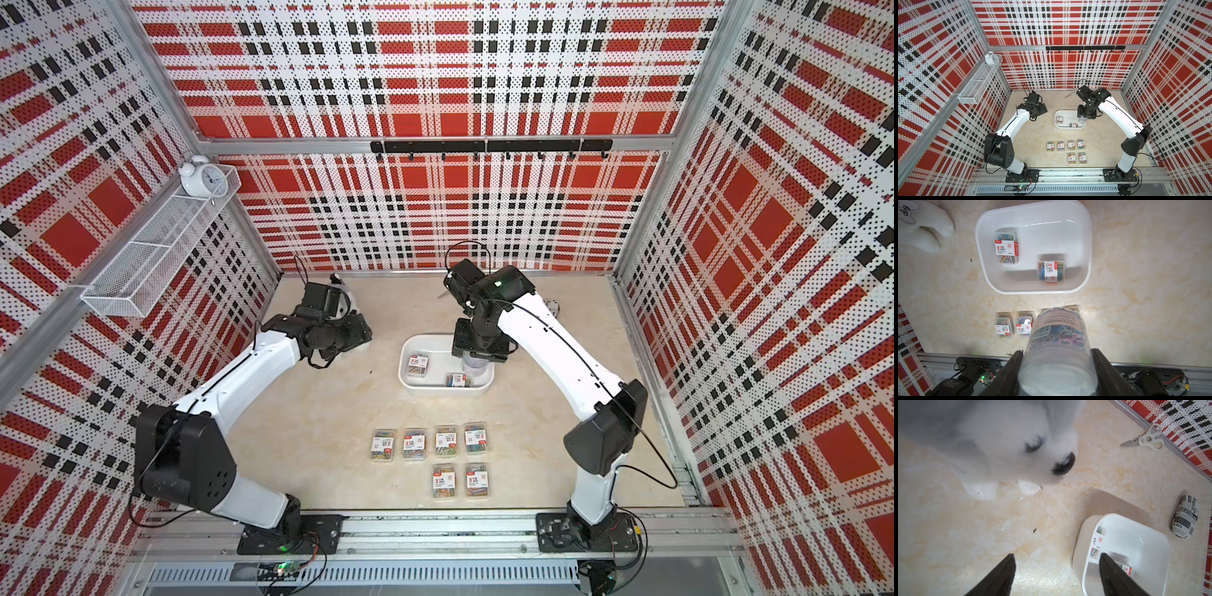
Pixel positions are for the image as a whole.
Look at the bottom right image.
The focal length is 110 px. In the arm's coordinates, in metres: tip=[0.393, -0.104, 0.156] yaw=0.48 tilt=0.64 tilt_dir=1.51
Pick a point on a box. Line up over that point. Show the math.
Box: at (1136, 544)
Spot straight below the gripper: (1032, 527)
Offset right in the picture ≈ 0.298 m
Offset up in the picture ≈ -0.065 m
Picture right, in the arm's axes = (cos(yaw), sin(yaw)) = (cos(0.48), sin(0.48)) = (0.887, 0.462)
Picture up, in the arm's axes = (-sin(yaw), cos(yaw)) = (-0.462, 0.887)
Move = offset right × picture right + offset up × picture up = 0.298 × (0.887, 0.462) + (-0.065) × (-0.462, 0.887) = (0.294, 0.080) m
New position = tip + move = (0.393, -0.104) + (0.294, 0.080) = (0.687, -0.024) m
Length of the move = √(0.294² + 0.080²) = 0.305 m
Lined up before the move (within 0.02 m)? 0.305 ≥ 0.02, so no
